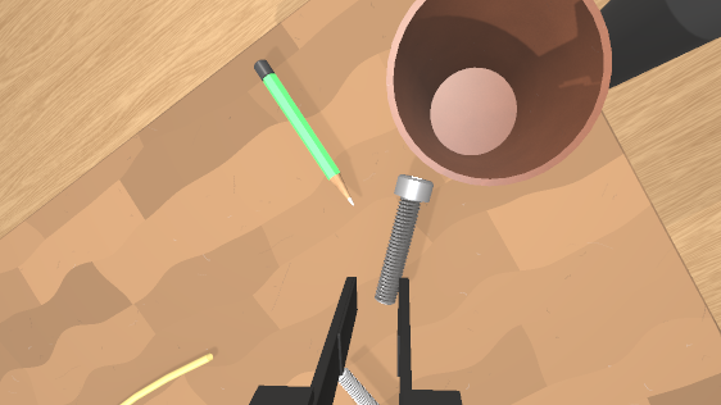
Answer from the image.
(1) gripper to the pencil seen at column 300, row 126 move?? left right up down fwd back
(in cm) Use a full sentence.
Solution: Seen from the gripper's frame, the fingertips reach the pencil seen at column 300, row 126 by moving 6.2cm left, 6.1cm up and 12.0cm forward.
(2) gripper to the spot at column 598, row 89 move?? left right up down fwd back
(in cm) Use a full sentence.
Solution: Seen from the gripper's frame, the fingertips reach the spot at column 598, row 89 by moving 8.8cm right, 8.1cm up and 2.4cm forward.
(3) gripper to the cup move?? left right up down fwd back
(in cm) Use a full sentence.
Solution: Seen from the gripper's frame, the fingertips reach the cup by moving 7.1cm right, 9.5cm up and 11.3cm forward.
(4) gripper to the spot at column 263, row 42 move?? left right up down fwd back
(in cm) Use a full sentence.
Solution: Seen from the gripper's frame, the fingertips reach the spot at column 263, row 42 by moving 9.0cm left, 11.7cm up and 14.3cm forward.
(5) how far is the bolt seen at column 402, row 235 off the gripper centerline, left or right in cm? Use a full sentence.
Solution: The left/right displacement of the bolt seen at column 402, row 235 relative to the tool tip is 1.0cm right.
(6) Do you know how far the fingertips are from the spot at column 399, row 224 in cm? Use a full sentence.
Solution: The separation between the fingertips and the spot at column 399, row 224 measures 9.2cm.
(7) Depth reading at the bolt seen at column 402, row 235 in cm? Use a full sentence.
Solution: From where the picture was taken, the bolt seen at column 402, row 235 is about 23.0cm away.
